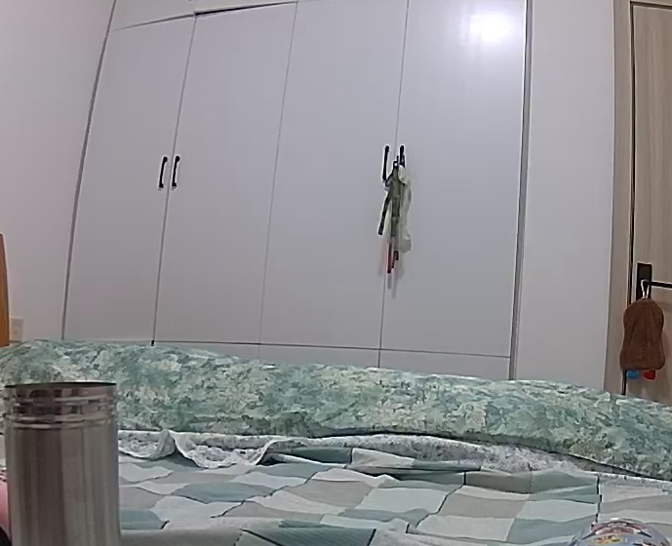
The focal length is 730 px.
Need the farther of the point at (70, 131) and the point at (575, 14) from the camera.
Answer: point at (70, 131)
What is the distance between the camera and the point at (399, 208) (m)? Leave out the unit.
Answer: 2.41
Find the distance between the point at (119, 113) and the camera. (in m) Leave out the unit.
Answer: 2.82
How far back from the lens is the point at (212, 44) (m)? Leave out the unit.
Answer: 2.75
